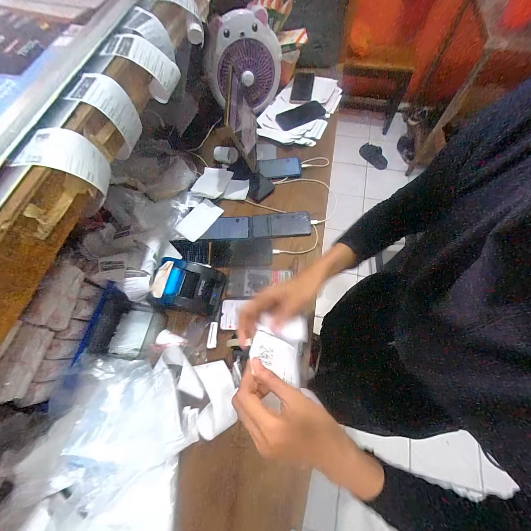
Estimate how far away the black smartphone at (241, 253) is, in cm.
66.2
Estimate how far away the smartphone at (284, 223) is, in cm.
68.6
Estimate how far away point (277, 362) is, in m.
0.282
